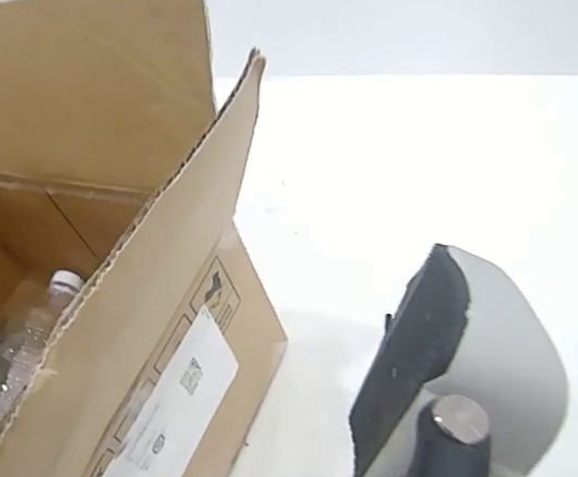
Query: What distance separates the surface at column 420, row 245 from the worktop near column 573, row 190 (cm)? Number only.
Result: 12.0
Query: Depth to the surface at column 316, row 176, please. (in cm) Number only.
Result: 51.0
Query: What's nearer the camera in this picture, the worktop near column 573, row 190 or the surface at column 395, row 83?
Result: worktop near column 573, row 190
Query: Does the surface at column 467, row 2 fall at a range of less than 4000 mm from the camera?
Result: Yep.
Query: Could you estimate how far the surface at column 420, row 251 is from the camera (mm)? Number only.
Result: 436
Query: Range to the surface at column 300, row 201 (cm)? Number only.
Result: 49.3
